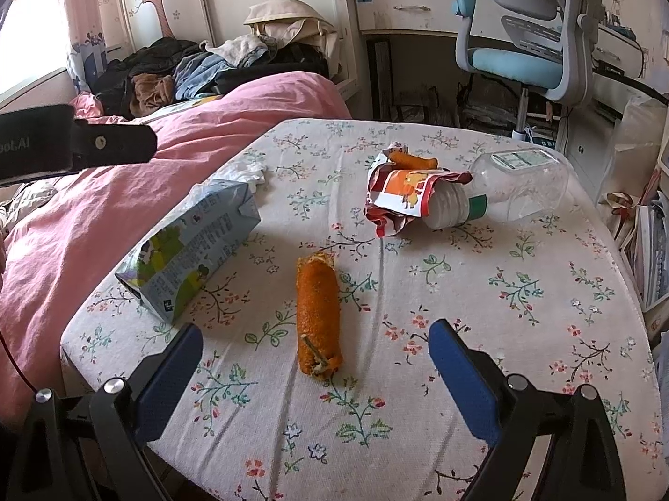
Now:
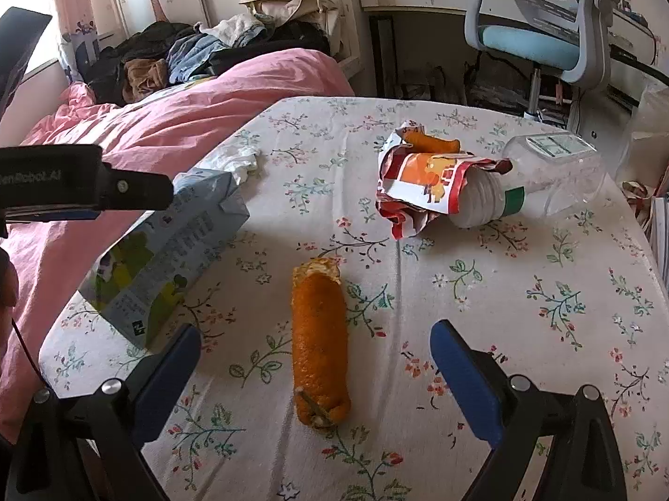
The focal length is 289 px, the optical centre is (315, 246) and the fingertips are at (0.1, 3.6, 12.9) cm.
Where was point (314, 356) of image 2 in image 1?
[314, 319]
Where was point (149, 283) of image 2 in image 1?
[178, 269]
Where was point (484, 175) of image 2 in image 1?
[450, 185]
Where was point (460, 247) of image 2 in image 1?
[433, 245]
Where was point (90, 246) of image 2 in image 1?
[113, 243]
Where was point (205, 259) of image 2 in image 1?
[223, 253]
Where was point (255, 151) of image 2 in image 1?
[262, 167]
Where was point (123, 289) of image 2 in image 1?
[158, 271]
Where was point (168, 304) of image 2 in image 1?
[192, 288]
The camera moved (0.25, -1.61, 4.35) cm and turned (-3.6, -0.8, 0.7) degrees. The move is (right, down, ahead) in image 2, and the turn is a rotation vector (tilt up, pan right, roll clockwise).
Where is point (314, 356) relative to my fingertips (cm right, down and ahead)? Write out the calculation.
Same point in image 1: (314, 319)
Lens distortion: small
Corrected for the turn = (314, 319) rotated by (3.6, 0.8, -0.7) degrees = (319, 300)
Shift in y = 300 - 356 = -56 px
Pixels from centre = 300 - 246 = 54 px
Depth = (focal length * move down - pixels from centre * move ahead) / shift = (289 * (-1.61) - 54 * 4.35) / (-56) = (-465.29 - 234.9) / (-56) = -700.19 / (-56) = 12.5 cm
Right of the camera ~ 0.0 cm
Down from the camera ~ 5.0 cm
Offset = (right, down, depth) - fingertips = (0.0, 5.0, 12.5) - (0.1, 3.6, 12.9) = (-0.1, 1.4, -0.4) cm
Would closing now pinch that exact spot? maybe
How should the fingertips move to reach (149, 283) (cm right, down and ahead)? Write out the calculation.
Same point in image 1: (178, 269)
Lens distortion: too large to triangulate
Estimated depth ~ 14.6 cm
Right of the camera ~ -9.6 cm
Down from the camera ~ 2.2 cm
Offset = (right, down, depth) - fingertips = (-9.6, 2.2, 14.6) - (0.1, 3.6, 12.9) = (-9.7, -1.4, 1.7) cm
Would closing now pinch that exact spot? no
